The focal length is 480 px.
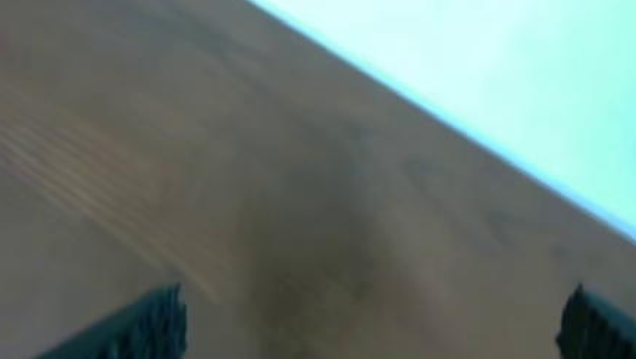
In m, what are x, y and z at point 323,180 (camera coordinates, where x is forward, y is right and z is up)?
(0.523, 0.008, 0.000)

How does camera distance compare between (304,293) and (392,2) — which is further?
(392,2)

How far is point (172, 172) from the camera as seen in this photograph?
476 millimetres

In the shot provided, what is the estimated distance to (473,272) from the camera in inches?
20.19

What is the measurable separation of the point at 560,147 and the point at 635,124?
9.2cm

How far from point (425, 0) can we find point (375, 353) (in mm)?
380

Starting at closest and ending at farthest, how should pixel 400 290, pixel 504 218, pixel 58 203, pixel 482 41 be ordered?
pixel 58 203 < pixel 400 290 < pixel 482 41 < pixel 504 218

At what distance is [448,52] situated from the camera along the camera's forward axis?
557 mm

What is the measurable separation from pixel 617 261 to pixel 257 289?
468mm

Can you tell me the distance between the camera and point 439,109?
2.046 feet

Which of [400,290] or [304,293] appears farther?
[400,290]

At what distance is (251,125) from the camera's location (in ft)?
1.745

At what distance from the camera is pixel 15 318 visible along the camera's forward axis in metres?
0.379

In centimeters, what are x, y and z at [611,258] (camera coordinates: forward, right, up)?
(58.6, 38.3, -10.4)

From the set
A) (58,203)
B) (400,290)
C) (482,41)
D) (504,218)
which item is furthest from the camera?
(504,218)

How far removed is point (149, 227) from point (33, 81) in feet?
0.621

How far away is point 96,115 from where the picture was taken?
0.485 m

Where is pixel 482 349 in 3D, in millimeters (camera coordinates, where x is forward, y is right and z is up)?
(468, 164, -168)

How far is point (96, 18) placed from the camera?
1.797 feet

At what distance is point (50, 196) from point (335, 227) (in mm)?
253

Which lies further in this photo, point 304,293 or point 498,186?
point 498,186

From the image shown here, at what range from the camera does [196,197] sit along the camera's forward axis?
0.469 metres

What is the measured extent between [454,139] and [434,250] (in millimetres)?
177
